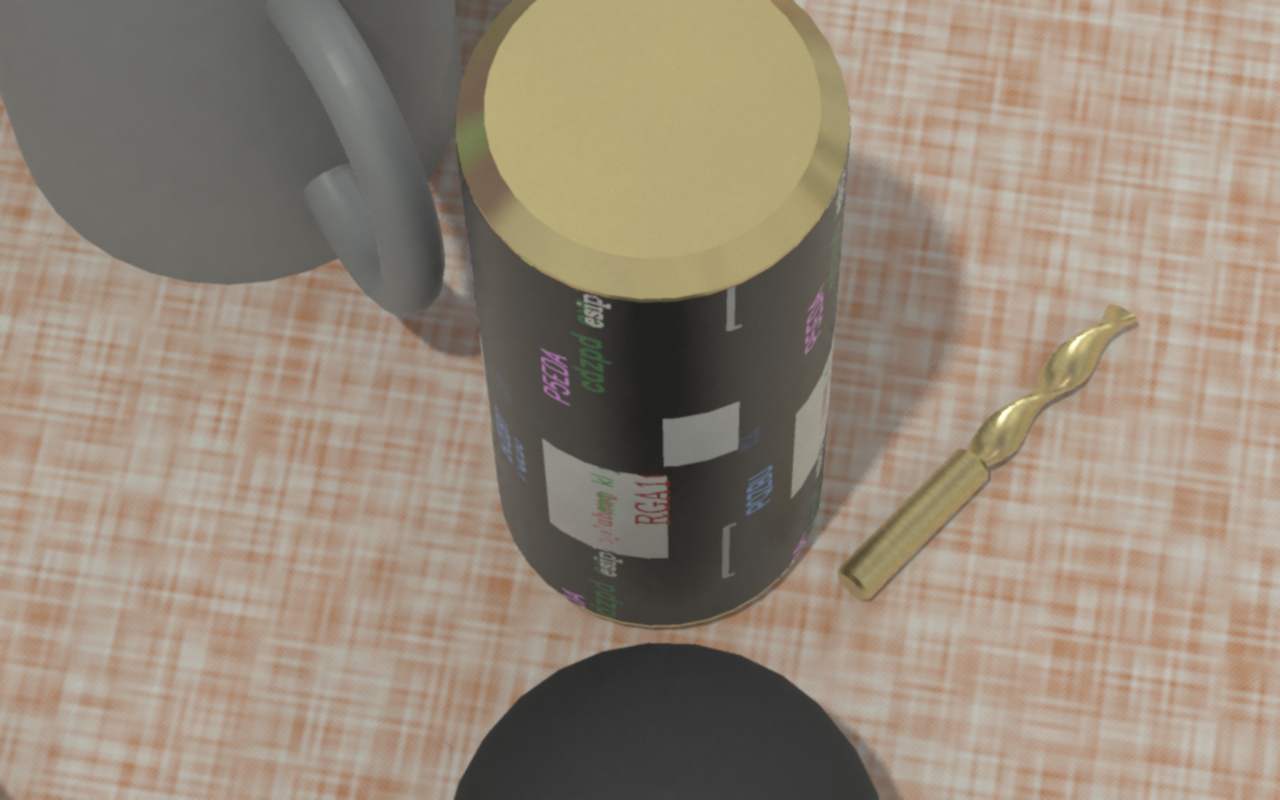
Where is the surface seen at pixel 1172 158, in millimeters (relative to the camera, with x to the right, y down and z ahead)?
(91, -41, 660)

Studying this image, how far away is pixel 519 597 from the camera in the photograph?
2.068 ft

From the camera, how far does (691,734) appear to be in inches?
21.74

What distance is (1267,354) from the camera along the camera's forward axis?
646 mm

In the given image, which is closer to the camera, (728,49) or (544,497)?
(728,49)

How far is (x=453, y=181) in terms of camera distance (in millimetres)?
660

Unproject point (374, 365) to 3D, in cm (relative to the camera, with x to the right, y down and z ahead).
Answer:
(-4.4, -0.6, 64.7)

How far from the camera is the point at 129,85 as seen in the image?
0.589 meters

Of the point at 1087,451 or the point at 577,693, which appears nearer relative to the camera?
the point at 577,693

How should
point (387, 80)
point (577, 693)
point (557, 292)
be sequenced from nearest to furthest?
point (557, 292)
point (577, 693)
point (387, 80)

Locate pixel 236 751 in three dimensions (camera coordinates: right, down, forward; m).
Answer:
(-0.065, 0.056, 0.620)

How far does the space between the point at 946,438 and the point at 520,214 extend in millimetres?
150

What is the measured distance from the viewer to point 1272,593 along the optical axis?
62.9 centimetres

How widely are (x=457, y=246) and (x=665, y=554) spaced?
0.087 m

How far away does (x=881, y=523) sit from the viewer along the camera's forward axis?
24.98 inches

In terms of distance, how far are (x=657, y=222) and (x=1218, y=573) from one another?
0.162m

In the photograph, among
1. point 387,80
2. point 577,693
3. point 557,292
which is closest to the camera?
point 557,292

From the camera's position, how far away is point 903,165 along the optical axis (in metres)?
0.661

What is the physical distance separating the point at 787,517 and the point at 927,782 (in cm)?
5.0

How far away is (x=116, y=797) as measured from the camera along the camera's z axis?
24.31 inches

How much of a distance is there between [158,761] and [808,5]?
0.174 meters

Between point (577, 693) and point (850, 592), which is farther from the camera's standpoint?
point (850, 592)
